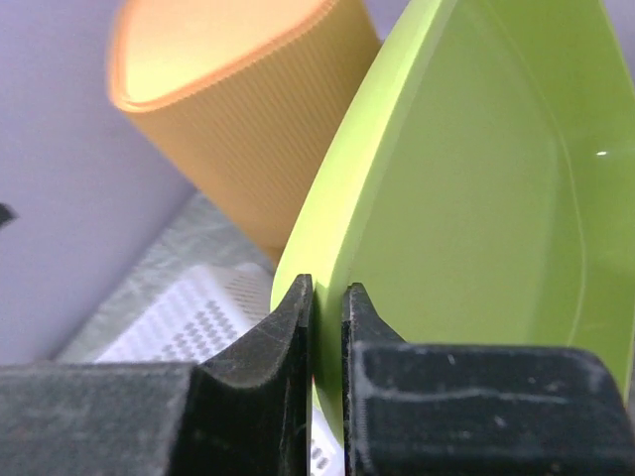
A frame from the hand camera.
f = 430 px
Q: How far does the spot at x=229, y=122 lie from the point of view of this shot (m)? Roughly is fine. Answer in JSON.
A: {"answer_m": 0.31}
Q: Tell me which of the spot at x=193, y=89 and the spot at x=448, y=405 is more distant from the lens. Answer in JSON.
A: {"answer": "spot at x=193, y=89"}
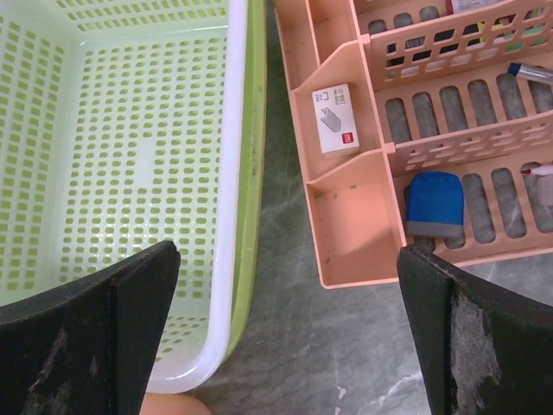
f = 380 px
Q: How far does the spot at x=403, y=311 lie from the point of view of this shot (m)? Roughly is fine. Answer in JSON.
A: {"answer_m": 0.31}
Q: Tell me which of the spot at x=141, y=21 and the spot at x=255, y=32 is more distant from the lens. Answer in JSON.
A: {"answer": "spot at x=141, y=21"}
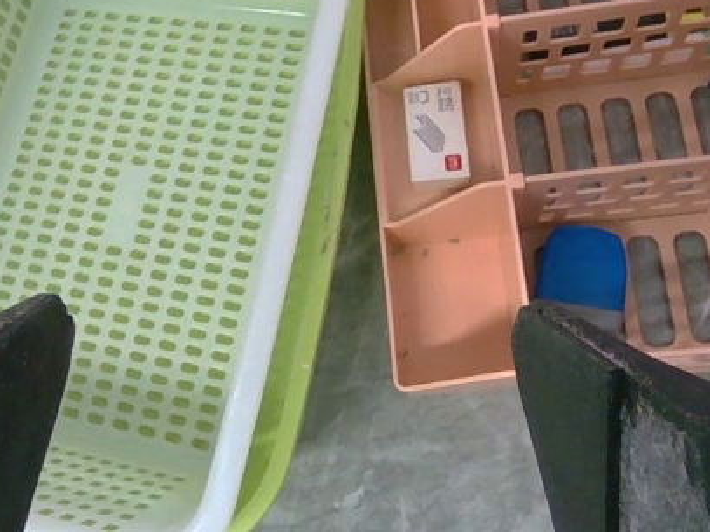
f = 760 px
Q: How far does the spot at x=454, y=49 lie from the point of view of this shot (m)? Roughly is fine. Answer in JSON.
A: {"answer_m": 0.37}
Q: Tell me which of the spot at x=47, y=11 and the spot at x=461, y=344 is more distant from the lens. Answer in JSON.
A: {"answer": "spot at x=47, y=11"}
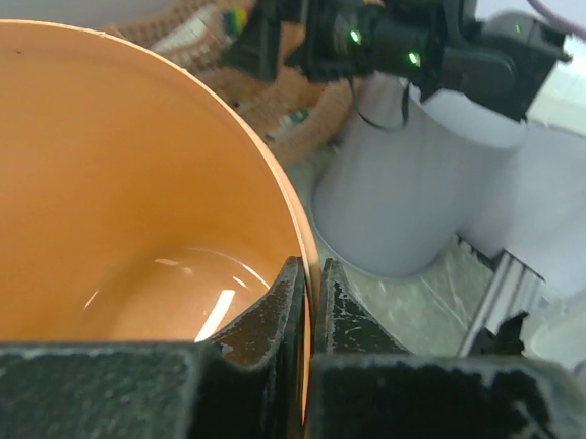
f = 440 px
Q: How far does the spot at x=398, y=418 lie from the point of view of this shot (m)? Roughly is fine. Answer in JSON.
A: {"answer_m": 0.03}
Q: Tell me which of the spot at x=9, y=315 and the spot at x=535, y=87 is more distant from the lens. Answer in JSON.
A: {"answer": "spot at x=535, y=87"}
